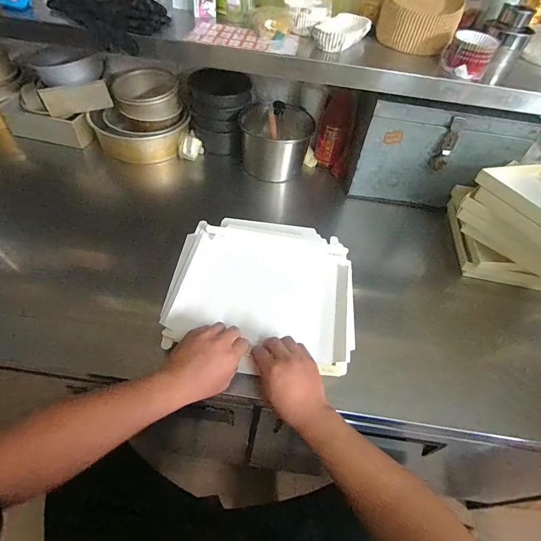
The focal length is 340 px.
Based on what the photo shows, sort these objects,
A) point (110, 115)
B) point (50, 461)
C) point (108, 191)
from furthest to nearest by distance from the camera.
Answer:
point (108, 191), point (110, 115), point (50, 461)

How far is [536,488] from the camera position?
0.92 m

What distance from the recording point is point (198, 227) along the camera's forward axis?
74.6 cm

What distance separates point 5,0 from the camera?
2.058 feet

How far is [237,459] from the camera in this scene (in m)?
1.15

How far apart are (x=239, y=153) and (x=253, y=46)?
302 millimetres

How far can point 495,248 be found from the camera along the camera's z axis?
656mm

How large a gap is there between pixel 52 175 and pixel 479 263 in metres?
1.16

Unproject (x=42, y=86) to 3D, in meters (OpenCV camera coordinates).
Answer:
(-0.547, -0.443, 0.822)

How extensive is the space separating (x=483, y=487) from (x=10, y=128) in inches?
67.53

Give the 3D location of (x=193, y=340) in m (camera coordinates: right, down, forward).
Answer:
(-0.111, 0.101, 0.493)

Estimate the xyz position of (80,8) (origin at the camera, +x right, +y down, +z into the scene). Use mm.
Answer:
(-360, -496, 649)

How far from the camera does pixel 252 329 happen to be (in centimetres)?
59.4

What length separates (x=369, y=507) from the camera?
41.0 cm

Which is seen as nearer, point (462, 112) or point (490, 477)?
point (462, 112)

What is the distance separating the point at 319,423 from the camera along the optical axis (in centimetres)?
45.8

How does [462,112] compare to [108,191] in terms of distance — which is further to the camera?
[108,191]

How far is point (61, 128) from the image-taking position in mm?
888

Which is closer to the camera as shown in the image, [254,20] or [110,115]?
[254,20]

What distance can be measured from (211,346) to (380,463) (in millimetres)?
262

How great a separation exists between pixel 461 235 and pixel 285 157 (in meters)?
0.45

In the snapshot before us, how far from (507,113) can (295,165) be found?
1.515 feet

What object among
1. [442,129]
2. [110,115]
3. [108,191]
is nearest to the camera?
[442,129]
